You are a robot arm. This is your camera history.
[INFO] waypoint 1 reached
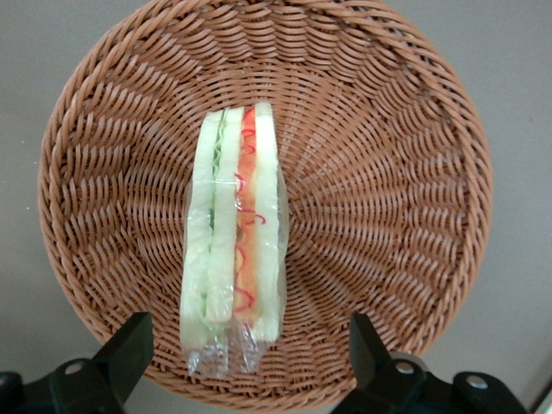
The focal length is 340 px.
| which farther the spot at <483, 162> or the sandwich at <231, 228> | spot at <483, 162> |
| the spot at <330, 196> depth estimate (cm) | 25.2 |
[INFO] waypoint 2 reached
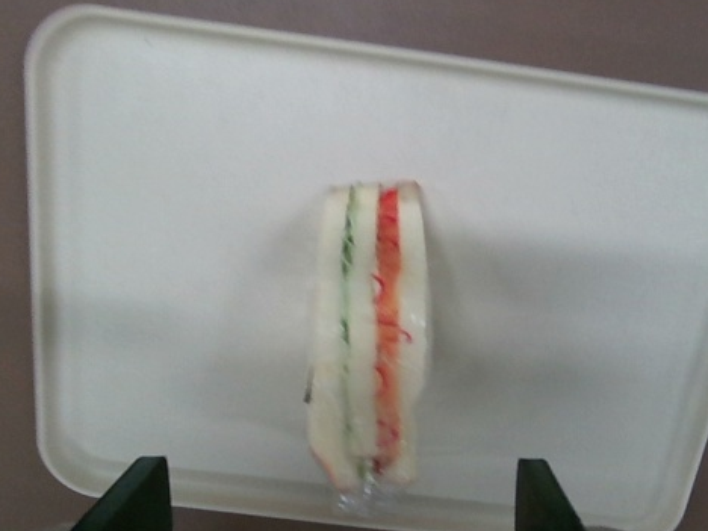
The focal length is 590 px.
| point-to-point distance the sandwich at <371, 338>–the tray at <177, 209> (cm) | 13.0 |
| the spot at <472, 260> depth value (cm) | 31.1 |
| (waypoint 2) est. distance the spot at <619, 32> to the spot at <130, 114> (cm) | 24.6 |
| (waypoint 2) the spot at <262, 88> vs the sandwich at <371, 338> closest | sandwich at <371, 338> |
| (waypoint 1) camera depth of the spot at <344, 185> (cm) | 24.9 |
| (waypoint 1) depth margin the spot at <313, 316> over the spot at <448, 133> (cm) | 7.3 |
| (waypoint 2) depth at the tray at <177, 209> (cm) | 31.4 |
